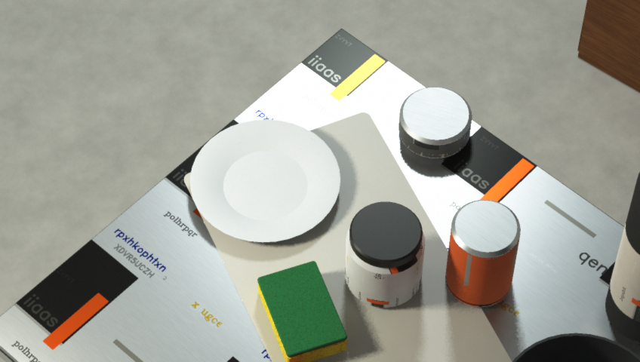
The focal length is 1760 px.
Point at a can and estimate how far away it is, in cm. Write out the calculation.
Pixel: (482, 253)
Endpoints: (448, 248), (515, 258)
Size in the image = sqrt((515 - 448)**2 + (258 - 248)**2) = 68 px
Actual size ~ 7.2 cm
Distance from the camera = focal length * actual size / size in the image = 1760 * 7.2 / 68 = 186.4 cm
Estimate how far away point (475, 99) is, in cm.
323.4
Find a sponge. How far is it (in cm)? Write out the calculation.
Pixel: (302, 313)
Endpoints: (272, 325), (332, 301)
Size in the image = sqrt((332 - 272)**2 + (325 - 301)**2) = 65 px
Actual size ~ 7.1 cm
Distance from the camera = focal length * actual size / size in the image = 1760 * 7.1 / 65 = 192.2 cm
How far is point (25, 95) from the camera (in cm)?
323.8
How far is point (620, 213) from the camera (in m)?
3.089
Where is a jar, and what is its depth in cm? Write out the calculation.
Pixel: (384, 254)
Endpoints: (385, 201), (385, 307)
Size in the image = 307 - 201 = 106 px
Actual size ~ 11.8 cm
Distance from the camera = focal length * actual size / size in the image = 1760 * 11.8 / 106 = 195.9 cm
